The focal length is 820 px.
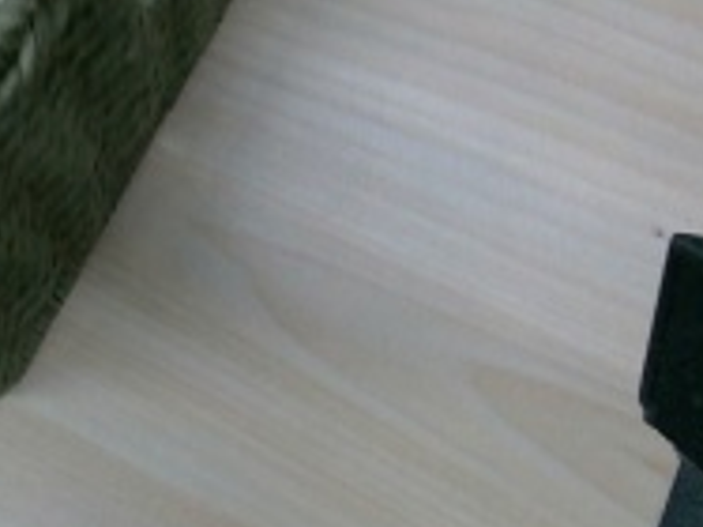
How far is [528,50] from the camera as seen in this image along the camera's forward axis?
10.28 inches

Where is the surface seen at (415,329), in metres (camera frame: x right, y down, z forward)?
(0.016, 0.018, 0.240)

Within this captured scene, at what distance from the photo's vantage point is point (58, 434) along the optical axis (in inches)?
8.67

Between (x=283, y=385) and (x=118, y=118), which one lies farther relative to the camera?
(x=283, y=385)

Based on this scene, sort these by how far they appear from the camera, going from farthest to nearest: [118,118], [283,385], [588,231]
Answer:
[588,231]
[283,385]
[118,118]

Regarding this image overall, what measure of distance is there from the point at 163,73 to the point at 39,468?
0.374ft

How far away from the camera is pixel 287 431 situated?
0.752ft

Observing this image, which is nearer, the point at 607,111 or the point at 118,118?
the point at 118,118

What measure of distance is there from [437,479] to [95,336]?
10.1cm

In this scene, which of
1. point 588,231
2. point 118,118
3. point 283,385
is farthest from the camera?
point 588,231

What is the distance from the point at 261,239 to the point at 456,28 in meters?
0.090

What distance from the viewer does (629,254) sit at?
0.252 metres

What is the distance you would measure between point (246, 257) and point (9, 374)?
0.074m

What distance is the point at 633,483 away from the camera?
24.0 centimetres

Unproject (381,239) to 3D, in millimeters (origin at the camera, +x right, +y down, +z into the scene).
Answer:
(7, -7, 243)

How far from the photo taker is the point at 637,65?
26.5 cm

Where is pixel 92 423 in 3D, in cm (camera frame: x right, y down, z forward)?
(-7.2, 4.5, 22.2)

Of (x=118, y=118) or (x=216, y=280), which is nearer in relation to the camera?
(x=118, y=118)

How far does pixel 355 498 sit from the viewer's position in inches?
9.00

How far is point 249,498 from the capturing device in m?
0.225

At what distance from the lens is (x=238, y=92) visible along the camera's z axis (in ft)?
0.808

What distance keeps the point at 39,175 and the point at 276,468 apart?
0.354ft

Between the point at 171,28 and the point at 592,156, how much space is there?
130mm
